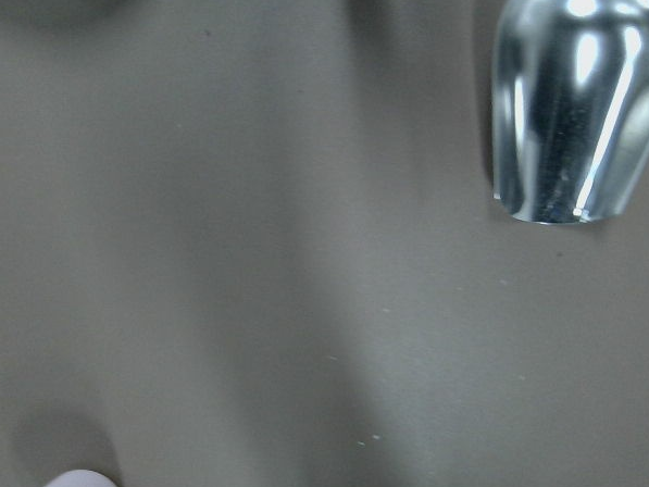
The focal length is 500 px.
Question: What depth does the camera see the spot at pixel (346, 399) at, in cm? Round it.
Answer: Close to 33 cm.

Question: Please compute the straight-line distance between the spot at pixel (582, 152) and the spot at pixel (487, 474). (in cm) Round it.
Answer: ~22 cm

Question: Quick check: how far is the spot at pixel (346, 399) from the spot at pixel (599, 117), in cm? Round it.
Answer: Just about 23 cm.

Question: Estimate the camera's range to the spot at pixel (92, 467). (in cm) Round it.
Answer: I'd say 36 cm.

